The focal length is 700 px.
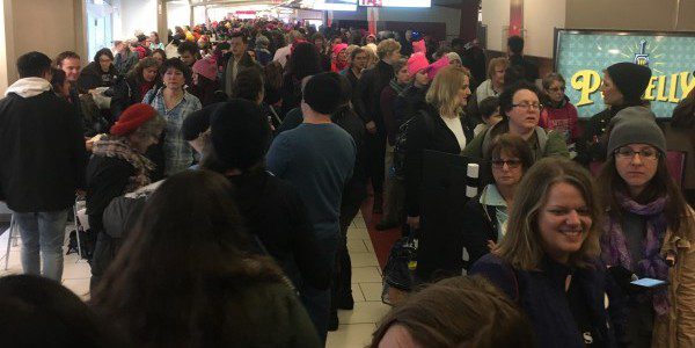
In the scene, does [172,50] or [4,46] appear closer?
[4,46]

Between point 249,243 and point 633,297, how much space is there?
1.63 meters

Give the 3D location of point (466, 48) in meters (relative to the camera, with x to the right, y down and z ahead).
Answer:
(1.87, -1.98, 11.07)

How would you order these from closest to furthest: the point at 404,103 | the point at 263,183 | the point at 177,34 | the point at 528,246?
the point at 528,246
the point at 263,183
the point at 404,103
the point at 177,34

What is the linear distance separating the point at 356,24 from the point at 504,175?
19649 millimetres

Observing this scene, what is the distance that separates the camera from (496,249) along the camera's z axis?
7.03ft

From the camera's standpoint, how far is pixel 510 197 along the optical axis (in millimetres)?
3082

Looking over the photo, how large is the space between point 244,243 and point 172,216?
0.71 ft

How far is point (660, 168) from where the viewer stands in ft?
9.32

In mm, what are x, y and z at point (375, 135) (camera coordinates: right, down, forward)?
(298, -407, 7359)

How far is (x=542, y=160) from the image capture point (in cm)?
227

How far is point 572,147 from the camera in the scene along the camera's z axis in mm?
5762

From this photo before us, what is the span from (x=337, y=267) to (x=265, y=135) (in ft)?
5.55

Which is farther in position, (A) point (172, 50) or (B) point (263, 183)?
(A) point (172, 50)

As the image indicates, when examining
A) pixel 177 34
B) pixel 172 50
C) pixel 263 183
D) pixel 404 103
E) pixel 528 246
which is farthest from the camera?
pixel 177 34

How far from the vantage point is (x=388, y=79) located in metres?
7.45

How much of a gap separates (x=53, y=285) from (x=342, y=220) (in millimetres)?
3447

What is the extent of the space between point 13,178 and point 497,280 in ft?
11.7

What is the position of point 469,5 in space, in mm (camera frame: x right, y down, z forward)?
(3073, -4238, 17641)

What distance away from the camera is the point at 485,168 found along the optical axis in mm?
3281

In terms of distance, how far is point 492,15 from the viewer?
10.9 m

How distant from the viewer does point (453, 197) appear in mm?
3943
